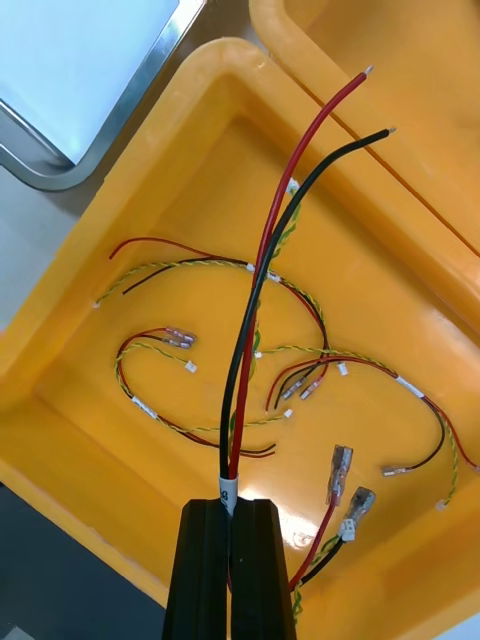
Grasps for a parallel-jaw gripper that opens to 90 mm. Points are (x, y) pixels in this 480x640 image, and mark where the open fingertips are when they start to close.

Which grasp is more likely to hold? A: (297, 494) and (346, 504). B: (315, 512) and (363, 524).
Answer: B

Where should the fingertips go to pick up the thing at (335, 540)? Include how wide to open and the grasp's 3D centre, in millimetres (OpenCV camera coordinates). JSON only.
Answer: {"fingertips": [[310, 510], [366, 526]], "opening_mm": 46, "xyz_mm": [85, 158, 312]}

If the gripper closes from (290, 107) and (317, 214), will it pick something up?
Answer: No

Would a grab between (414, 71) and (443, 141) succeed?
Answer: No

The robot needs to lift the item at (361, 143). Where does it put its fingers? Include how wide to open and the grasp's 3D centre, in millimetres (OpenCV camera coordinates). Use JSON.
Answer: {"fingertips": [[342, 117], [365, 175]], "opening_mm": 27, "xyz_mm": [55, -78, 176]}

